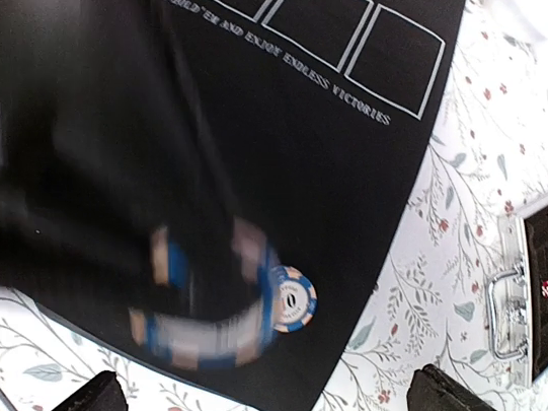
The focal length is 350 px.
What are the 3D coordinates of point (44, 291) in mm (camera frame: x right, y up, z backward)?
(-151, -56, -187)

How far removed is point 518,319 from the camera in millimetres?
288

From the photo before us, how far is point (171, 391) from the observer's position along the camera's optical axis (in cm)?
20.9

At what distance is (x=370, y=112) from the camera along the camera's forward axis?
26.1cm

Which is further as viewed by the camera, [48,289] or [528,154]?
[528,154]

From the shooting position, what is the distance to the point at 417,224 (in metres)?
0.275

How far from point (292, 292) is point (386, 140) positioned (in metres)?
0.139

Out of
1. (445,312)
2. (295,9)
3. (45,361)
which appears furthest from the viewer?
(445,312)

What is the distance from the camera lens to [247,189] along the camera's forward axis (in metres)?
0.233

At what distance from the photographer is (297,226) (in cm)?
24.0

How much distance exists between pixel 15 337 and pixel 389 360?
29.0cm

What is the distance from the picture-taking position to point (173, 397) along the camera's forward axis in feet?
0.685

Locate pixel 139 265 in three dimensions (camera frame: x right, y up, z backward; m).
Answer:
(-0.087, -0.038, -0.208)

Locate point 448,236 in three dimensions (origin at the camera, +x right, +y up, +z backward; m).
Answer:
(0.158, -0.028, -0.286)

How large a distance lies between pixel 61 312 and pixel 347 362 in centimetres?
21.4

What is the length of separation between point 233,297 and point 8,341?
0.548 feet

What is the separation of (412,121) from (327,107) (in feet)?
0.246

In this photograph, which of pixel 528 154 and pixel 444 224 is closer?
pixel 444 224

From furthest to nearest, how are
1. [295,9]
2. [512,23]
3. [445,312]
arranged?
[512,23] → [445,312] → [295,9]

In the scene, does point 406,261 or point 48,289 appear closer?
point 48,289

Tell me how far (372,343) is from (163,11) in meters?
0.305

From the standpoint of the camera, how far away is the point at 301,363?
0.754 feet

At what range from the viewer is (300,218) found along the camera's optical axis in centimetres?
24.1
